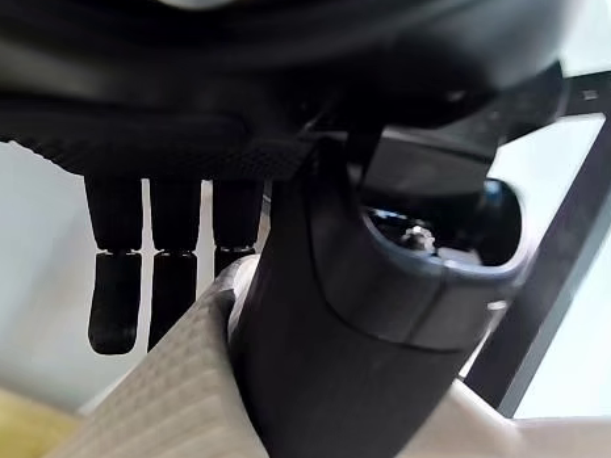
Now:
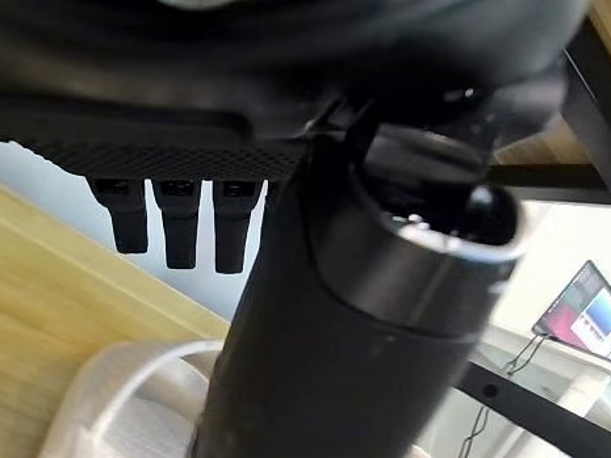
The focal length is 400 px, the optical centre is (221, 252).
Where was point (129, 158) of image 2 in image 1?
on the gripper
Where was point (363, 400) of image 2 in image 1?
on the gripper
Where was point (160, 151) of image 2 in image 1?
on the gripper
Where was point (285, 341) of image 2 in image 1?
on the gripper
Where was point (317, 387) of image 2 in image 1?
on the gripper
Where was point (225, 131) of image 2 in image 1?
on the gripper
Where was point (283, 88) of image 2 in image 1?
on the gripper
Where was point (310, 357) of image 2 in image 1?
on the gripper
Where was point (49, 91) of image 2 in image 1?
on the gripper
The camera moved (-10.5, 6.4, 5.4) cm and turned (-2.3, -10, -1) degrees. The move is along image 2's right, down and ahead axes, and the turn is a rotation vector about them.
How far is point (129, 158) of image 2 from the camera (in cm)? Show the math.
Same point in image 1: it moves with the camera, so can't triangulate
Estimated depth: about 8.2 cm
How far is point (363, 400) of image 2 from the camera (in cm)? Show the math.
Same point in image 1: it moves with the camera, so can't triangulate
Estimated depth: about 6.4 cm
